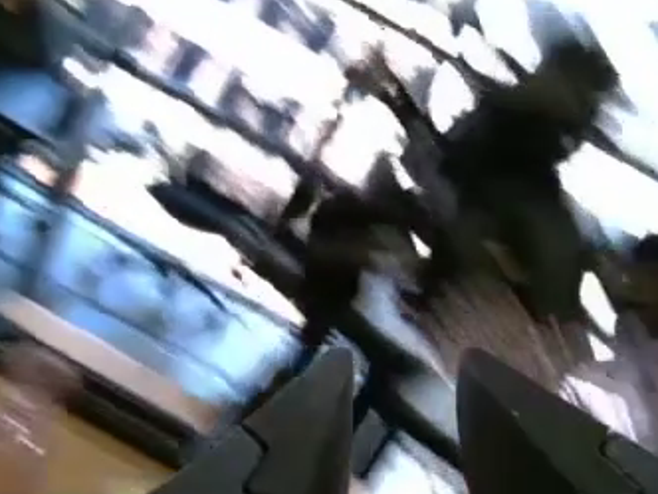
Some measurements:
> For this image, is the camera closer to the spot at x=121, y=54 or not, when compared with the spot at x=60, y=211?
No.
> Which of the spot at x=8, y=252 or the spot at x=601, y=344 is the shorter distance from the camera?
The spot at x=601, y=344.
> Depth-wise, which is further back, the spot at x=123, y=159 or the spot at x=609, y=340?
The spot at x=123, y=159.
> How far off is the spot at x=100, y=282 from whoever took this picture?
304 cm.
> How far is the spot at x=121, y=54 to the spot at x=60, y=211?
122 cm.
